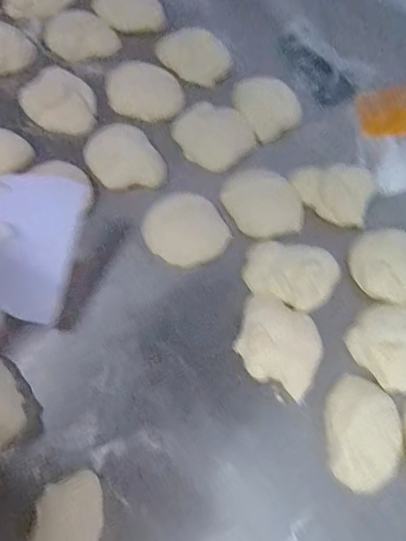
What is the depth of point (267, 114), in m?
0.699
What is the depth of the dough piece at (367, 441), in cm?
53.6
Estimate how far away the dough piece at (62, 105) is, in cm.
71.9
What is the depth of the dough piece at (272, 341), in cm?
58.9
